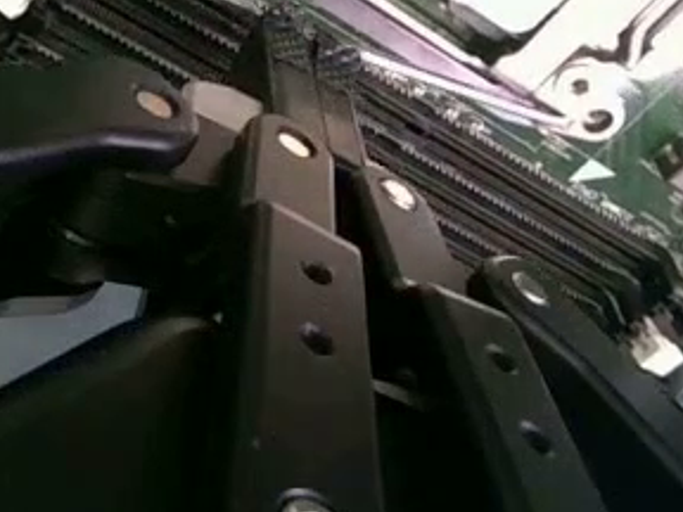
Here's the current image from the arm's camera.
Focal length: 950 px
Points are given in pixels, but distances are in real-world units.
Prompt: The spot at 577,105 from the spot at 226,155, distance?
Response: Best guess: 82 millimeters.

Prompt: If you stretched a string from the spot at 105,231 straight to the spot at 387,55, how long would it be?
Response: They're about 82 millimeters apart.

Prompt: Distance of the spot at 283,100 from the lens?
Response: It's roughly 131 millimeters from the lens.

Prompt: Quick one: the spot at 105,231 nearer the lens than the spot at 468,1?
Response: Yes.

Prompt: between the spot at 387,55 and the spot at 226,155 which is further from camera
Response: I'd go with the spot at 387,55.

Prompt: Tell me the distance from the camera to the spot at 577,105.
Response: About 175 millimeters.

